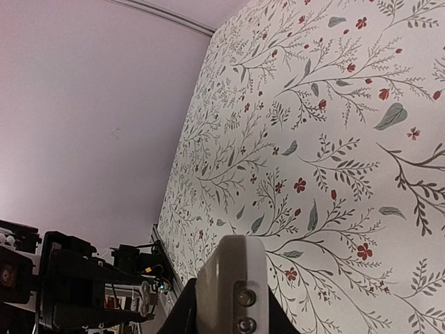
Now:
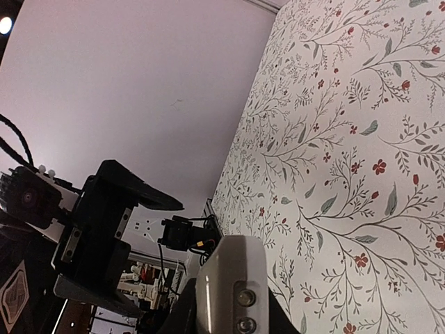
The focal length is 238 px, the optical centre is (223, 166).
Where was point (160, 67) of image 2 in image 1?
[98, 97]
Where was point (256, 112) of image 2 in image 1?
[191, 136]
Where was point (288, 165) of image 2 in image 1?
[221, 188]
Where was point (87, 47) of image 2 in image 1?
[29, 78]
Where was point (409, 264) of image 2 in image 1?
[334, 274]
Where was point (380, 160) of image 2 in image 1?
[300, 178]
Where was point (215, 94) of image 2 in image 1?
[153, 121]
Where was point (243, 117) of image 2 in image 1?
[180, 141]
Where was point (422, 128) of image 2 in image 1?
[337, 145]
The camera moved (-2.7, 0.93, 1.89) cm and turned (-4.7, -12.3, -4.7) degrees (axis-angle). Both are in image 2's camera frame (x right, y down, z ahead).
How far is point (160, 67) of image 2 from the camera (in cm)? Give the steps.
Same point in image 1: (98, 97)
Lens distortion: too large to triangulate
Estimated depth ≈ 70.1 cm
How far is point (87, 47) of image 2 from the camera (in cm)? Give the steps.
Same point in image 1: (29, 78)
Lens distortion: too large to triangulate
Estimated depth ≈ 62.9 cm
